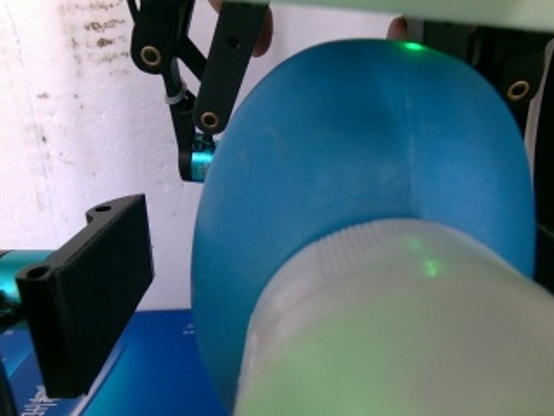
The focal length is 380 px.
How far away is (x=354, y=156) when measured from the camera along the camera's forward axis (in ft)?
0.213

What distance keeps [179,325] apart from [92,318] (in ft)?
0.806

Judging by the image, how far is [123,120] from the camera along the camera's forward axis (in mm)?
283

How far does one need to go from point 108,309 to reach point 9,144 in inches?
10.70

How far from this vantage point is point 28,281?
2.44 inches

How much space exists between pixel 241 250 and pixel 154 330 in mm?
261

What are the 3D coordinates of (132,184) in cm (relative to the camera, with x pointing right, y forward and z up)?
(-11.5, 29.6, 1.9)

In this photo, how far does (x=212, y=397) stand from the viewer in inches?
8.99

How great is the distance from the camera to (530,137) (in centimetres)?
36.5

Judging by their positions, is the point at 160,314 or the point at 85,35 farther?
the point at 160,314

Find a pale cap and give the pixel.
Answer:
[430,338]

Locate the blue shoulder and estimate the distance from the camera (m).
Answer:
(360, 163), 0.064 m

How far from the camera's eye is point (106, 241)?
0.079 metres

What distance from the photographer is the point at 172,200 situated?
0.302 meters

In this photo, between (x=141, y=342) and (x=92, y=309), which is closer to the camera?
(x=92, y=309)

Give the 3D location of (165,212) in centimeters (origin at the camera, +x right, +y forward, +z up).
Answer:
(-9.1, 30.4, -0.4)

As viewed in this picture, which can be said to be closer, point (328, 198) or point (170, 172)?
point (328, 198)

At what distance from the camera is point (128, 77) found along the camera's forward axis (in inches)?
10.84

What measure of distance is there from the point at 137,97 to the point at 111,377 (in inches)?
7.77
